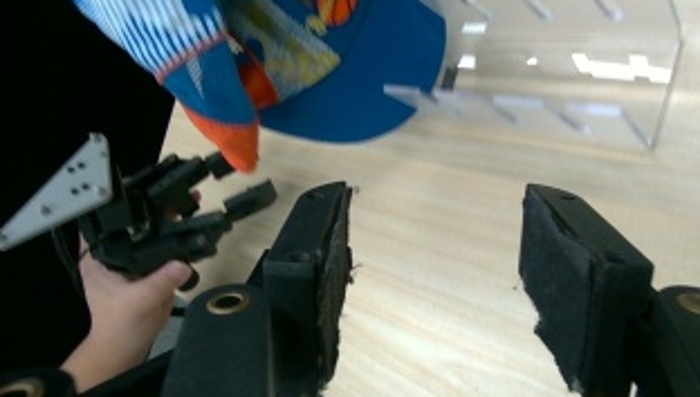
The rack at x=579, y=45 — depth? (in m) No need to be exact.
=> Approximately 0.28 m.
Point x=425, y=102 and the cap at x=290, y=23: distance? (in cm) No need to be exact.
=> The distance is about 10 cm.
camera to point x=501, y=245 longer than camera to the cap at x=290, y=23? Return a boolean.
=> true
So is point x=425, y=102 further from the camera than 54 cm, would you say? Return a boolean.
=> false
